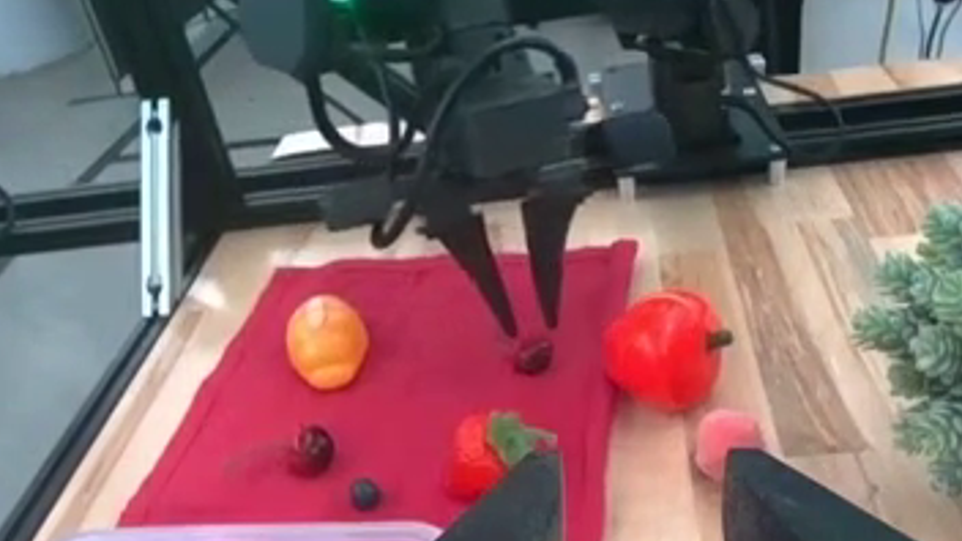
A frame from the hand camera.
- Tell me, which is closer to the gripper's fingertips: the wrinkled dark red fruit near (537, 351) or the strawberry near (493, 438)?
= strawberry
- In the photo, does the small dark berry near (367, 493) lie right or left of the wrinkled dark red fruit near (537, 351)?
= left
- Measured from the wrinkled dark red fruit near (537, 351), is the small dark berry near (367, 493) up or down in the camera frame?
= down
